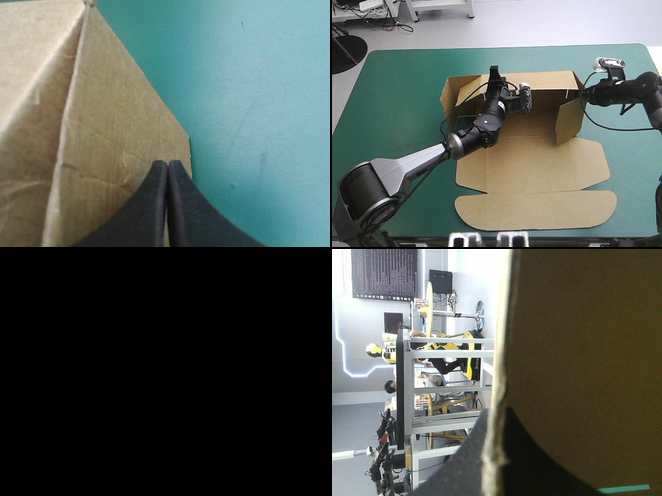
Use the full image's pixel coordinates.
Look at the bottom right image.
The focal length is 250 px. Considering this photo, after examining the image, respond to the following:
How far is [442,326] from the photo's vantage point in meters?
4.722

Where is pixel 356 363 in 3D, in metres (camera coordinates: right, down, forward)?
(-2.475, 0.067, 4.601)

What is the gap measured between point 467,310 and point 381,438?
2205mm

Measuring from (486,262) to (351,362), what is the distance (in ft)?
10.414

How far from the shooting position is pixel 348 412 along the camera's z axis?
4285mm

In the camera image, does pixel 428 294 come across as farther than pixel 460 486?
Yes

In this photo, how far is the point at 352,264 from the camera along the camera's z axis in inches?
167.80

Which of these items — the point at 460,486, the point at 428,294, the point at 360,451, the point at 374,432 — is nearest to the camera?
the point at 460,486

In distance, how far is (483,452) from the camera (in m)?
0.080

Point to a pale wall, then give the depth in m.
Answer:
(358, 326), 4.470 m

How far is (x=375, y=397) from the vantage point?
15.692 feet

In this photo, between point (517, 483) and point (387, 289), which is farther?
point (387, 289)

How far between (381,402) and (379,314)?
163.3 cm

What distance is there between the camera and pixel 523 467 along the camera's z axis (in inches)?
2.78

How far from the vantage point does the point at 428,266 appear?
453.4 cm

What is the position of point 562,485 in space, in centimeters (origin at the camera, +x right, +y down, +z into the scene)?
(1.6, 3.0, 6.1)

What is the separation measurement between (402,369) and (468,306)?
2.299 meters

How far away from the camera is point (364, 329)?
14.786 feet
